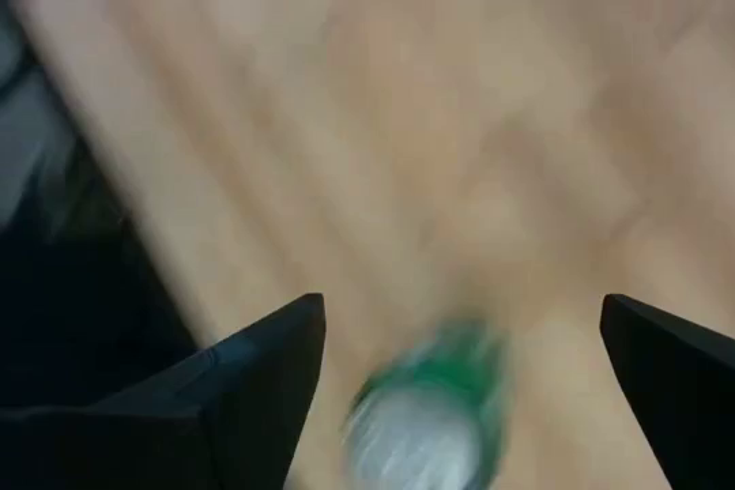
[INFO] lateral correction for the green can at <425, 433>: Left
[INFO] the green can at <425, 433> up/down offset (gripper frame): 0.069 meters down
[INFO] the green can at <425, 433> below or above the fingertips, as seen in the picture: Below
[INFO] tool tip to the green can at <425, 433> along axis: 0.034 meters
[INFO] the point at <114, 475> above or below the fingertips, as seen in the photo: Below
